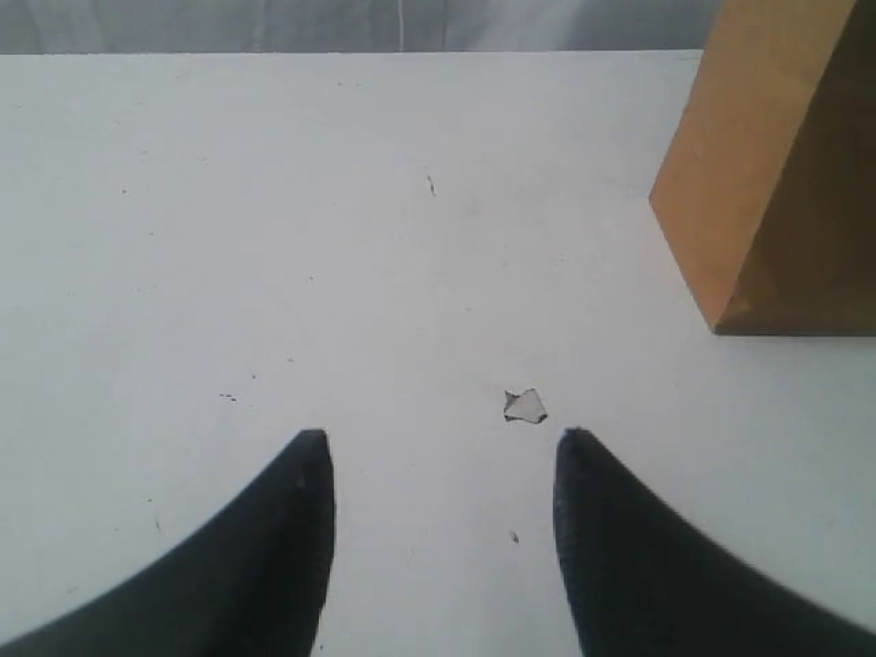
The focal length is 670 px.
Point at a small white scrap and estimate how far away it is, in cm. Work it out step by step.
Position in the image: (523, 407)
Edge pixels: (504, 406), (544, 406)
Size in the image = 544 - 504 = 40 px
Actual size ≈ 1.9 cm
Distance = focal length * actual size / size in the image = 670 * 1.9 / 40 = 31.8 cm
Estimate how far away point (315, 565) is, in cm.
10.9
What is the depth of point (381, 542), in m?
0.260
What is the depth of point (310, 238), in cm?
42.2
